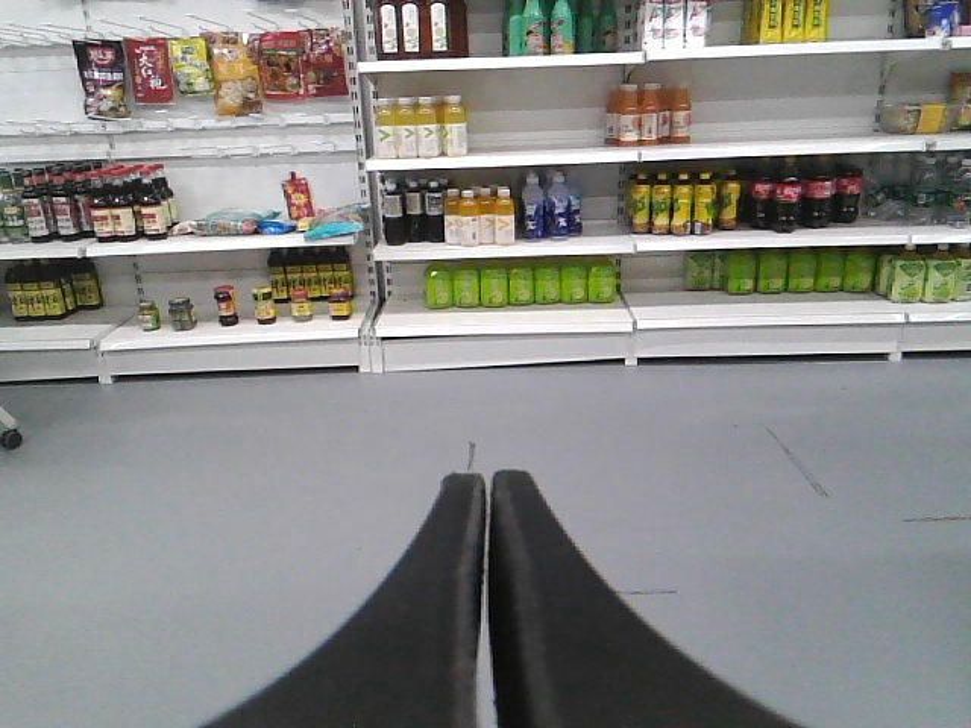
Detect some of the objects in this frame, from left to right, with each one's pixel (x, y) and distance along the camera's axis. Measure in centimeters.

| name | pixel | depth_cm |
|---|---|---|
| red snack bag | [147, 59] | 256.6 |
| small glass jar | [149, 316] | 262.8 |
| small glass jar | [182, 316] | 259.3 |
| small glass jar | [263, 298] | 260.4 |
| red snack bag | [282, 55] | 257.6 |
| small glass jar | [302, 310] | 262.2 |
| red snack bag | [325, 73] | 259.7 |
| green bottle | [439, 282] | 265.4 |
| orange juice bottle | [468, 207] | 246.7 |
| green bottle | [493, 278] | 263.8 |
| green bottle | [587, 21] | 242.0 |
| orange juice bottle | [650, 105] | 244.2 |
| orange juice bottle | [681, 102] | 248.1 |
| green bottle | [741, 266] | 263.9 |
| green bottle | [773, 263] | 263.0 |
| green bottle | [801, 273] | 264.5 |
| green bottle | [830, 264] | 263.7 |
| green bottle | [861, 263] | 262.4 |
| green bottle | [909, 269] | 248.6 |
| green bottle | [939, 279] | 248.6 |

